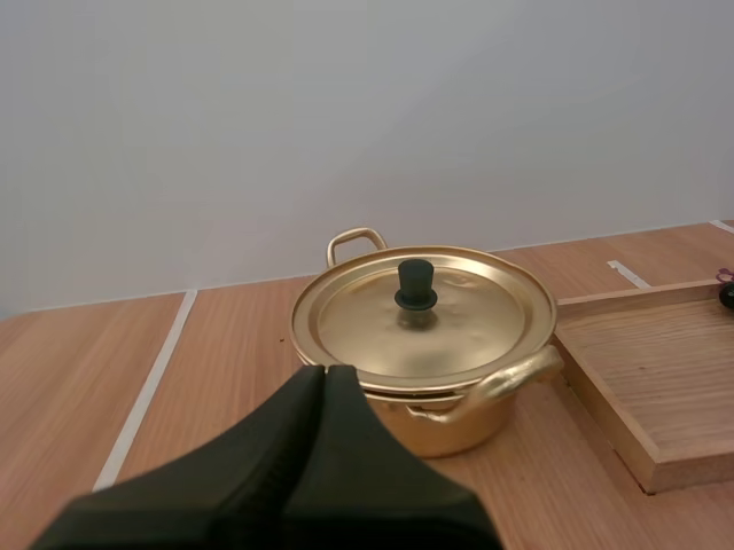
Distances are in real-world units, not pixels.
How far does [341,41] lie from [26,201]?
0.361 metres

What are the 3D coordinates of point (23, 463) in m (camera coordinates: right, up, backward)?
(-0.254, -0.137, -0.319)

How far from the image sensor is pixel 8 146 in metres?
0.429

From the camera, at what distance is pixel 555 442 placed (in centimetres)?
30.2

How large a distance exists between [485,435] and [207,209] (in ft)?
1.205

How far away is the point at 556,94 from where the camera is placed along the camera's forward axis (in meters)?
0.473

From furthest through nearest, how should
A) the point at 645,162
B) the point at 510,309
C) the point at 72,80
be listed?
the point at 645,162 > the point at 72,80 > the point at 510,309

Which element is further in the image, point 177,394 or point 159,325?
point 159,325

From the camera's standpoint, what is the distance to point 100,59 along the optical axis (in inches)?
15.81

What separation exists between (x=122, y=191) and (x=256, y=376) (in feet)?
0.819

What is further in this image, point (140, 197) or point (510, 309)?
point (140, 197)

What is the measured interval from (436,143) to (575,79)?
159mm

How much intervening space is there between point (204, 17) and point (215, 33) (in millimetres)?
15

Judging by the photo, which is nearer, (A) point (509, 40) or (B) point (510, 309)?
(B) point (510, 309)

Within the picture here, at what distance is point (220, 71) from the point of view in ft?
1.377

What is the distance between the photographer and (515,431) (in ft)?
1.031

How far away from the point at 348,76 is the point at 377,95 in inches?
1.39

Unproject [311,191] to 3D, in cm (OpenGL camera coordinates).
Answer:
(-7.0, 9.1, -49.3)

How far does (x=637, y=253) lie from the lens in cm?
54.6

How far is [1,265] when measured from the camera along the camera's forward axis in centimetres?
49.0

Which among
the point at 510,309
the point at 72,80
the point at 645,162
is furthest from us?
the point at 645,162

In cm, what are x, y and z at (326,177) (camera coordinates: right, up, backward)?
(-5.3, 10.6, -48.7)

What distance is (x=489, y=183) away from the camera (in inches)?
20.29
